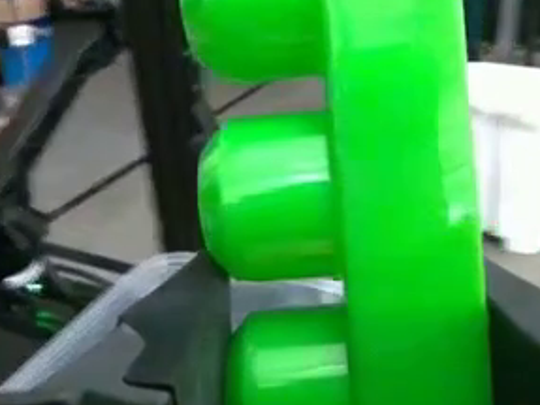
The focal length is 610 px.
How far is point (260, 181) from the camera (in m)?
0.09
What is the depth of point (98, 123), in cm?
338.5
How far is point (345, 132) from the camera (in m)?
0.08
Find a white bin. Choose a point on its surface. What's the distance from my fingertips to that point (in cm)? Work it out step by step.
Where the fingertips would meet: pixel (349, 274), depth ≈ 10.9 cm
White bin: pixel (527, 100), depth ≈ 195.8 cm
Forward = object depth - fingertip depth = 195.8 - 10.9 = 184.9 cm
Right of the fingertips ≈ 75.4 cm
Down from the fingertips ≈ -24.3 cm
Total distance = √(forward² + right² + down²) = √(184.9² + 75.4² + (-24.3)²) = 201.2 cm
